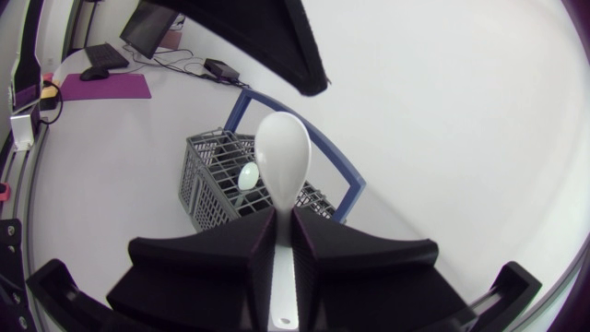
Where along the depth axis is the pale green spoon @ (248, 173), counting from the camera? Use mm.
The pale green spoon @ (248, 173) sits about 245 mm away.

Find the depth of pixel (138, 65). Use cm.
It's about 73.2 cm away.

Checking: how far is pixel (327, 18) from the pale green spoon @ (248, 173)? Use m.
The distance is about 0.818 m.

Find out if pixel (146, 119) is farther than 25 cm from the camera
yes

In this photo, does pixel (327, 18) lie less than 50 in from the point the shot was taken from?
yes

